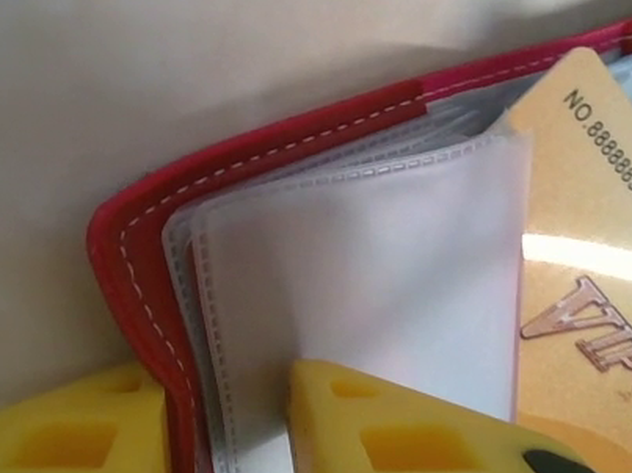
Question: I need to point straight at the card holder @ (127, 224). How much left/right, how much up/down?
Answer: left 0.014 m, up 0.030 m

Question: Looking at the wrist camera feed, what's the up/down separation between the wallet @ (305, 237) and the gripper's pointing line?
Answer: up 0.023 m

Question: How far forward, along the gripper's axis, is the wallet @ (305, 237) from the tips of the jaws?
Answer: 0.005 m

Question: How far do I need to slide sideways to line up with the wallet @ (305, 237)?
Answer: right 0.009 m

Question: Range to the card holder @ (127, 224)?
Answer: 0.079 m

